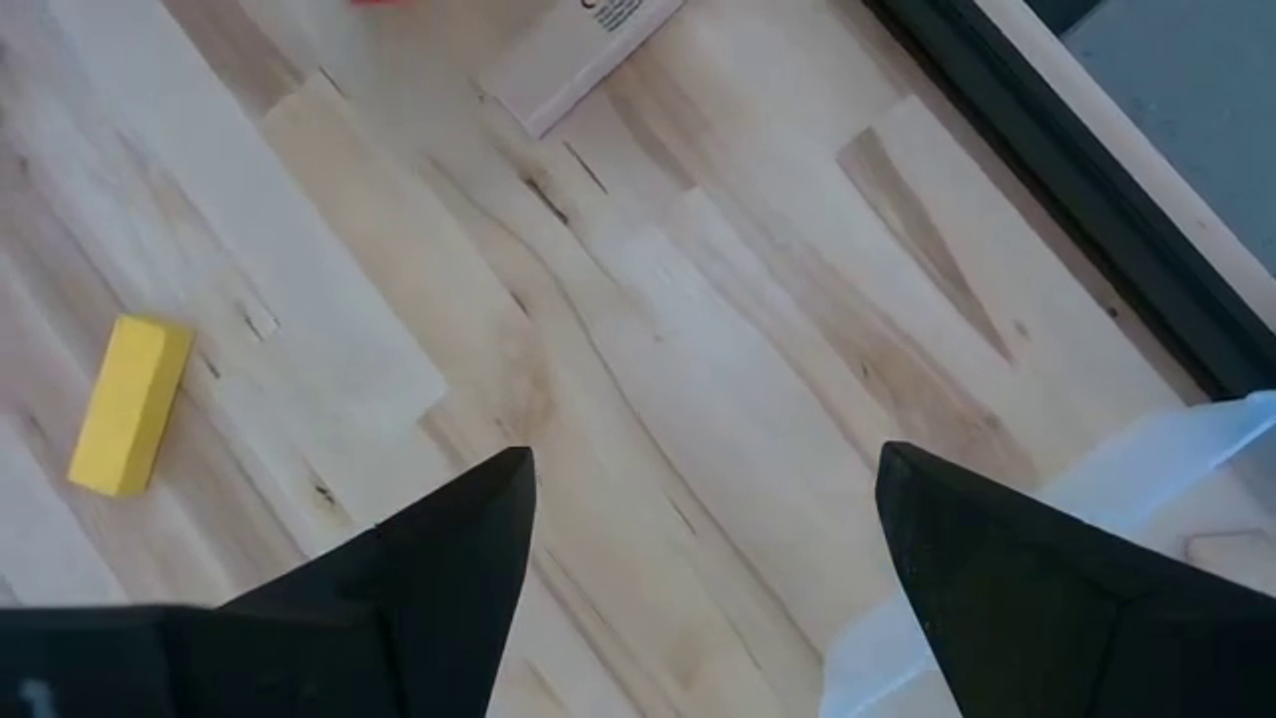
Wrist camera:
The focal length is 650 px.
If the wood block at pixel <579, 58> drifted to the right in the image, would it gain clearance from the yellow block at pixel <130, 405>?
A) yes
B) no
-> A
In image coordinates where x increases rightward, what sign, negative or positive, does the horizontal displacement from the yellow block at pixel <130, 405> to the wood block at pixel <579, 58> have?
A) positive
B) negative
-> A
